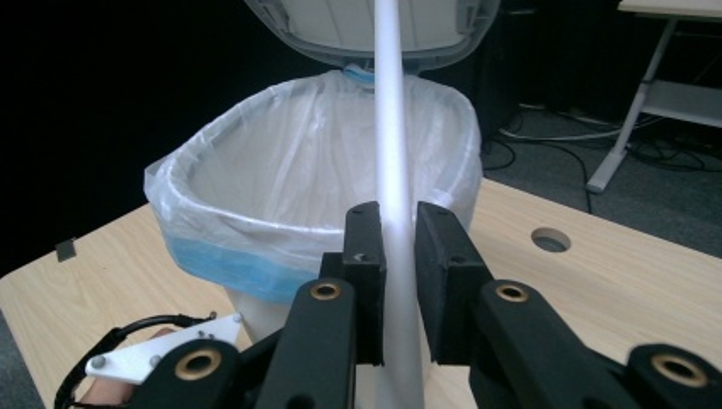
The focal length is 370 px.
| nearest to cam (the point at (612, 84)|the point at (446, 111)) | The point at (446, 111). |
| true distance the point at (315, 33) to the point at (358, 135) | 9.3 cm. |
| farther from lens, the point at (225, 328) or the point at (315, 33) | The point at (315, 33). |
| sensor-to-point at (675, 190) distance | 160.3 cm. |
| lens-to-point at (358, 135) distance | 33.9 cm. |
